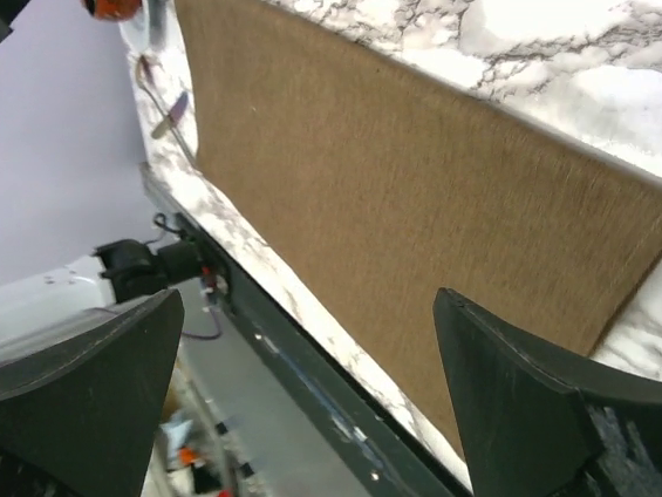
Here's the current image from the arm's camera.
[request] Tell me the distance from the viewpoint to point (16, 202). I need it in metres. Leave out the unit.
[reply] 0.792
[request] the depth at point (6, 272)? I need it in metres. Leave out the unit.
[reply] 0.838
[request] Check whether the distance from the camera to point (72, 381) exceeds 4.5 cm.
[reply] Yes.
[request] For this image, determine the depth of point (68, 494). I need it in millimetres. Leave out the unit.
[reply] 84
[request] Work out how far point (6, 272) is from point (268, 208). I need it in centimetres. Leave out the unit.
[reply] 65.7
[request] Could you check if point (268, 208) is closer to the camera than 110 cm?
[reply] Yes.
